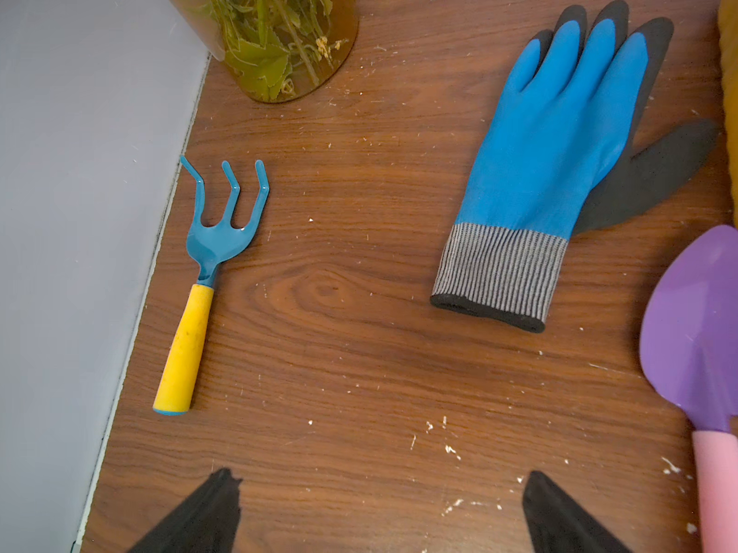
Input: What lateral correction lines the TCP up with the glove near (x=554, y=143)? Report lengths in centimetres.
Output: right by 12.8 cm
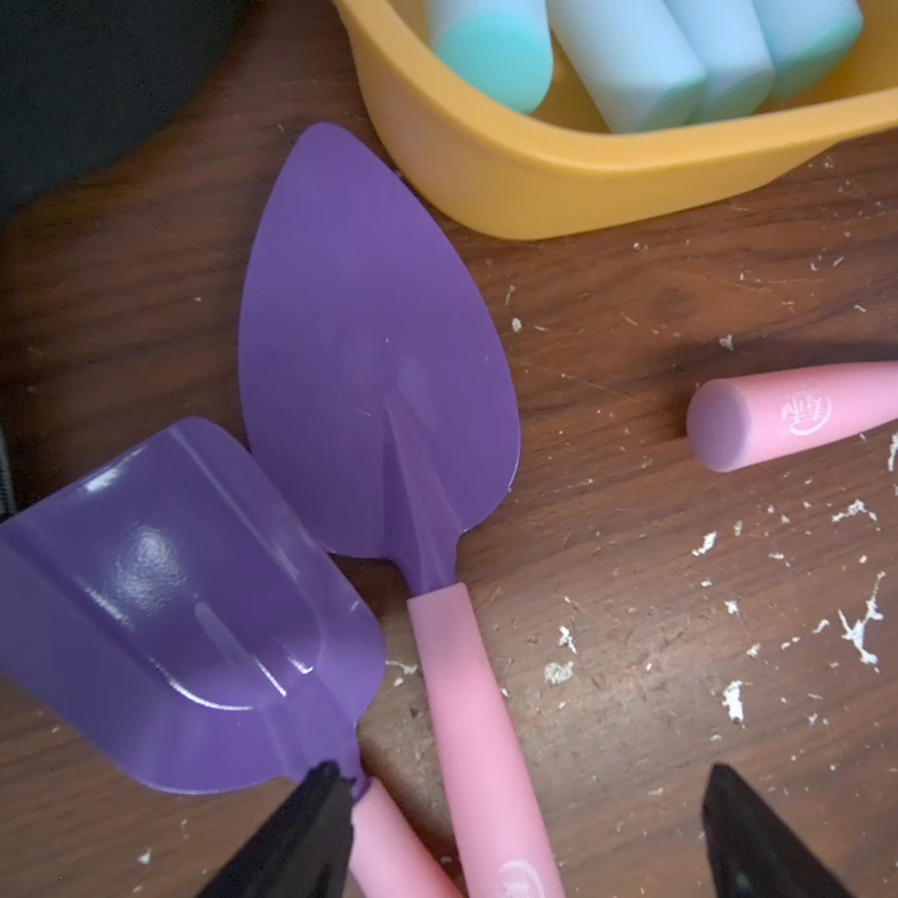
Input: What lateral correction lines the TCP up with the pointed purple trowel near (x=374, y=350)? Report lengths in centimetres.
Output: left by 3.9 cm
